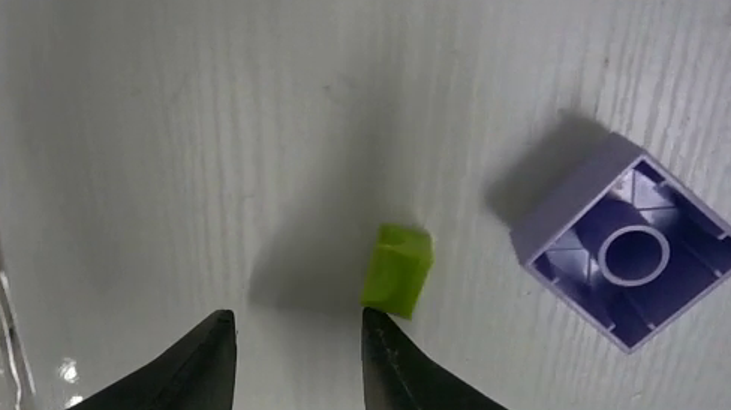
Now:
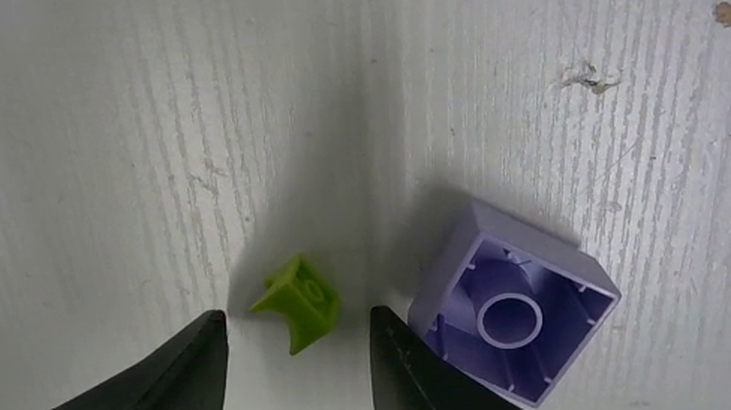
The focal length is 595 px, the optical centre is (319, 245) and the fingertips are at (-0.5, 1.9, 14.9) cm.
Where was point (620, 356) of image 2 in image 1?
out of view
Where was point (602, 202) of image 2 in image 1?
out of view
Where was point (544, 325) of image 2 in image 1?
[668, 265]
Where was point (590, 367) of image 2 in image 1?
[703, 324]
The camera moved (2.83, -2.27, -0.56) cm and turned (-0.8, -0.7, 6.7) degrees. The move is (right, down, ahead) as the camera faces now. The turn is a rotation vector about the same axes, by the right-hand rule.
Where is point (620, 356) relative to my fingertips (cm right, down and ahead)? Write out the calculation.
In image 1: out of view, so can't triangulate
Estimated depth ~ 14.3 cm
Right of the camera = (x - centre x) * depth / focal length = (620 - 319) * 14.3 / 595 = 7.2 cm
Down from the camera = (y - centre y) * depth / focal length = (356 - 245) * 14.3 / 595 = 2.7 cm
Offset = (right, down, depth) - fingertips = (7.2, 2.7, 14.3) - (-0.5, 1.9, 14.9) = (7.7, 0.8, -0.6) cm
Between the fingers? no
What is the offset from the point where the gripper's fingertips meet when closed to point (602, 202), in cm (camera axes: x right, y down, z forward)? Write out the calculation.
In image 1: out of view, so can't triangulate
Estimated depth ~ 12.9 cm
Right of the camera = (x - centre x) * depth / focal length = (602 - 319) * 12.9 / 595 = 6.1 cm
Down from the camera = (y - centre y) * depth / focal length = (202 - 245) * 12.9 / 595 = -0.9 cm
Offset = (right, down, depth) - fingertips = (6.1, -0.9, 12.9) - (-0.5, 1.9, 14.9) = (6.6, -2.8, -2.0) cm
Between the fingers? no
